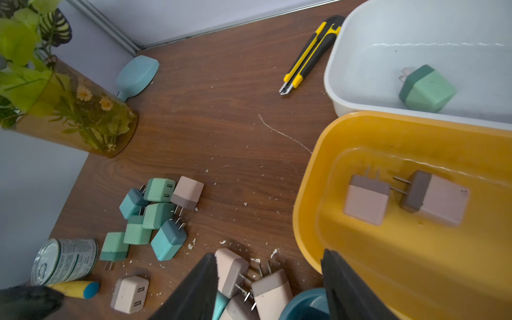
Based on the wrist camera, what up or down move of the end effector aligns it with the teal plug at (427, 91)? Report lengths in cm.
6.3cm up
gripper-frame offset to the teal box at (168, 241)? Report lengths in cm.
15.9cm to the left, 15.4cm down and 14.4cm forward
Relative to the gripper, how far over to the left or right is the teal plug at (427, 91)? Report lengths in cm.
18.7cm to the right
